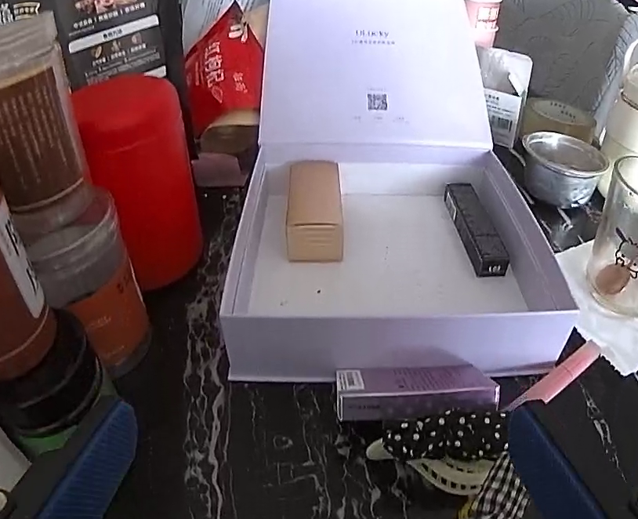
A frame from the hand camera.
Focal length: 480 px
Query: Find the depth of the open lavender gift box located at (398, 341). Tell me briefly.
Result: Estimated at 280 mm.
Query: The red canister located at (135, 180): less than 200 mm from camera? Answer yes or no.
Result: no
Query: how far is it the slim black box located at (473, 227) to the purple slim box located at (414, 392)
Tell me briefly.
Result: Around 194 mm.
